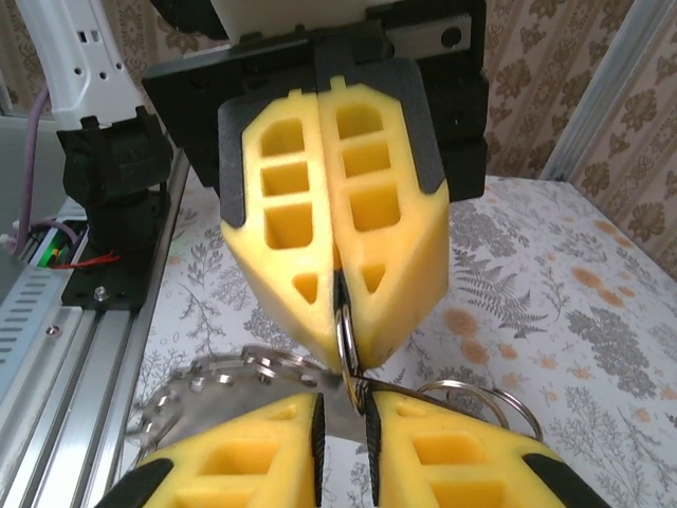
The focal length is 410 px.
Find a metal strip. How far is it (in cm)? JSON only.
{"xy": [636, 36], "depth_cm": 70.1}
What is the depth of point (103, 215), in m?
0.400
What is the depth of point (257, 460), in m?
0.073
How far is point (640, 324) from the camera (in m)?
0.513
